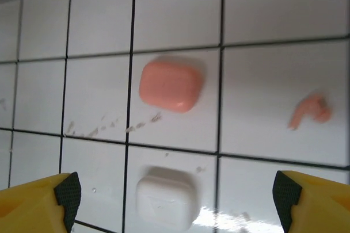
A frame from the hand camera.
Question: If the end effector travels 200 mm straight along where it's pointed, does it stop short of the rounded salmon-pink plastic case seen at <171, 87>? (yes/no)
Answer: no

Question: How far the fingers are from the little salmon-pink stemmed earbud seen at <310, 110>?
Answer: 13.9 cm

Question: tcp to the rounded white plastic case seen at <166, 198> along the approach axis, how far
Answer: 8.9 cm

